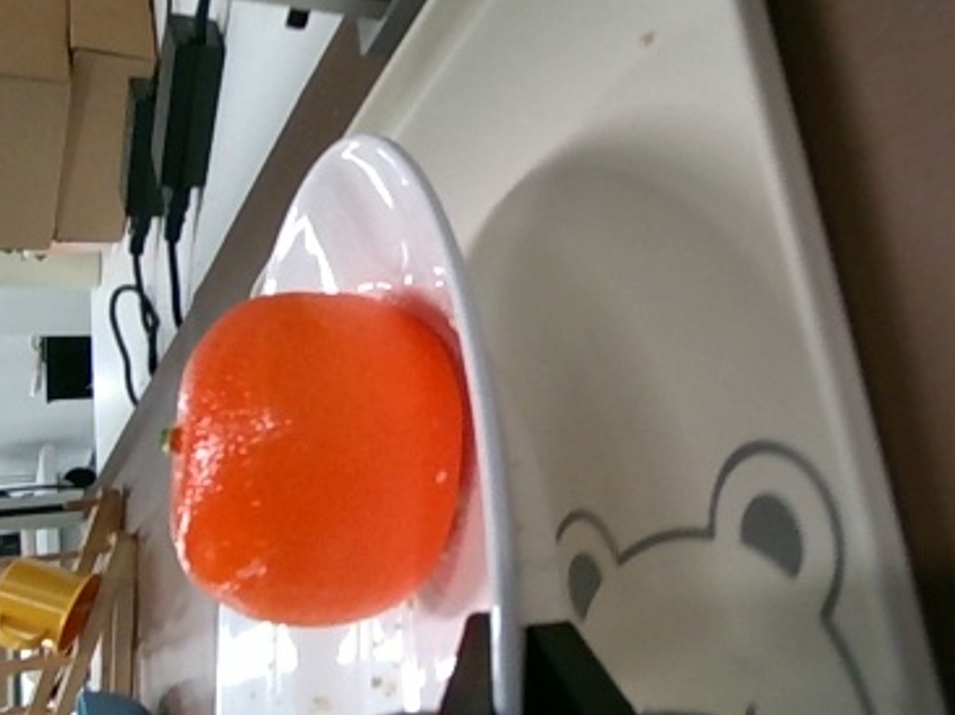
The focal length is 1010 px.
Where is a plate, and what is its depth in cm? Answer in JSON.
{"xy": [366, 228], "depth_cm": 22.9}
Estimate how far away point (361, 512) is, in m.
0.20
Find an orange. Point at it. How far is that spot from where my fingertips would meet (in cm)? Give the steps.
Where the fingertips would meet: at (540, 677), depth ~ 16.4 cm
Orange: at (319, 437), depth ~ 19.2 cm
Forward = object depth - fingertip depth = 19.2 - 16.4 = 2.8 cm
Right of the fingertips ~ -4.4 cm
Down from the fingertips ~ -3.5 cm
Total distance = sqrt(forward**2 + right**2 + down**2) = sqrt(2.8**2 + (-4.4)**2 + (-3.5)**2) = 6.3 cm
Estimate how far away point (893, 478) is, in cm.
16.3
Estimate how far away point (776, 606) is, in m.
0.18
